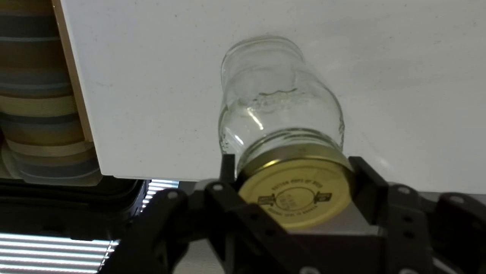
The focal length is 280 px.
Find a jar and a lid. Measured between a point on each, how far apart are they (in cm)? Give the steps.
Jar: pixel (281, 126), depth ≈ 15.5 cm
Lid: pixel (296, 181), depth ≈ 14.2 cm
Offset across the image ≈ 2.9 cm
Depth offset = 15.5 − 14.2 = 1.3 cm
Straight-line distance = √(offset across the image² + depth offset²) = √(2.9² + 1.3²) = 3.2 cm
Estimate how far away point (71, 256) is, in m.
0.73
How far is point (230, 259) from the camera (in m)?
0.10
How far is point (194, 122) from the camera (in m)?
0.32
